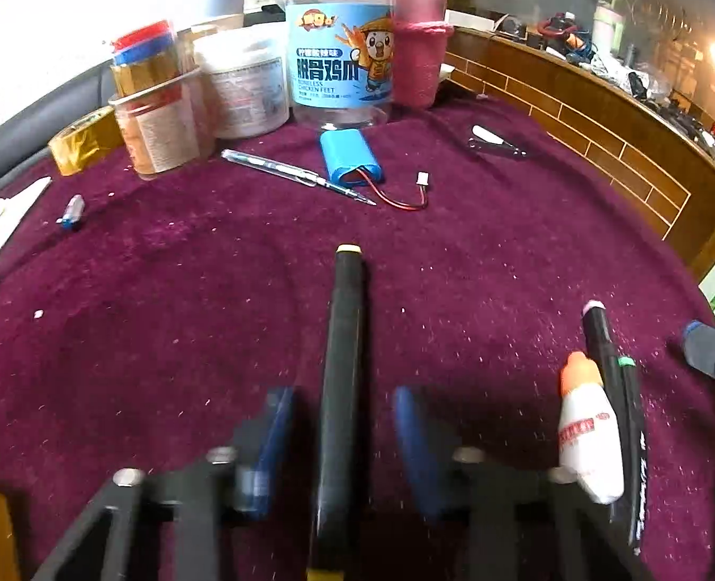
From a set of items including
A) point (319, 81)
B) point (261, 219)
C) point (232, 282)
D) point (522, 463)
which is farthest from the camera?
point (319, 81)

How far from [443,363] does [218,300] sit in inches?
4.40

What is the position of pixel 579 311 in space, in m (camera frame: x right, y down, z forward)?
(0.124, 0.009, 0.152)

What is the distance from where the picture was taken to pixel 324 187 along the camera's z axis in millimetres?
214

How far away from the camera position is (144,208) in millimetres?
208

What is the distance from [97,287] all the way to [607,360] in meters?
0.29

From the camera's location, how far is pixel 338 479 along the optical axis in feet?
0.30

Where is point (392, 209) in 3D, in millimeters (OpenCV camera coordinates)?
(22, -51, 199)

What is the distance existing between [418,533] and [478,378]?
0.223 ft

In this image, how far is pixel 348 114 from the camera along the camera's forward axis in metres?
0.27

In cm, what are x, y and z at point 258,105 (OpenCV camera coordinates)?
(-8.6, -16.7, 24.9)

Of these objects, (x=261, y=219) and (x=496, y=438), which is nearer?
(x=496, y=438)

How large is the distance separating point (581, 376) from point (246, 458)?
0.400 ft

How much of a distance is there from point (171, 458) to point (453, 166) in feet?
0.85

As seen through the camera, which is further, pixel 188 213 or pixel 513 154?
pixel 513 154

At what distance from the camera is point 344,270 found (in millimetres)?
150

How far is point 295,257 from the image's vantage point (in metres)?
0.17

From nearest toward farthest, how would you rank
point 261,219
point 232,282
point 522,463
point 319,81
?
point 522,463 < point 232,282 < point 261,219 < point 319,81

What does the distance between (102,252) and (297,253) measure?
0.485ft

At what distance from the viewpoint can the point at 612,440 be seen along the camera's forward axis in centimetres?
8.1

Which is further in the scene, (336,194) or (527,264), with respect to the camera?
(336,194)

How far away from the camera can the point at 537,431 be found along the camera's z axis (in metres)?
0.11

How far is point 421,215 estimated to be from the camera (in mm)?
197
